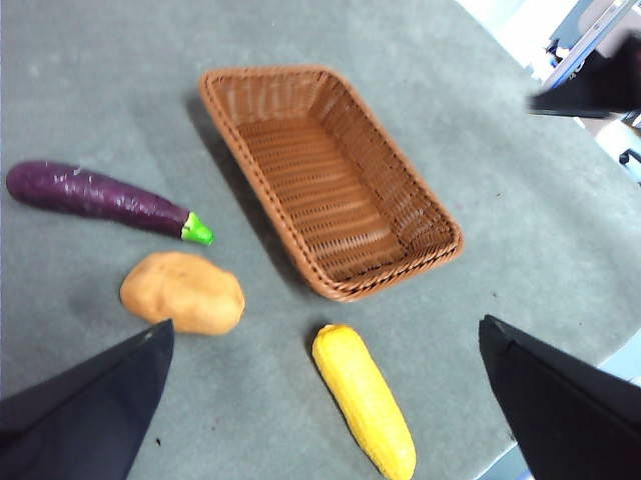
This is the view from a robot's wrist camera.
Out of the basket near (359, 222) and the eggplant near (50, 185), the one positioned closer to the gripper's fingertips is the eggplant.
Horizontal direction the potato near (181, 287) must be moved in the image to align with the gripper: right.
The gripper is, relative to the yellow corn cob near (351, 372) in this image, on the left.
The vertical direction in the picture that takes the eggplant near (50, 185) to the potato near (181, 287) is down.
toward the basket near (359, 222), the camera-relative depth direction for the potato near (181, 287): farther
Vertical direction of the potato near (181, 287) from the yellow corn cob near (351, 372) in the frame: up
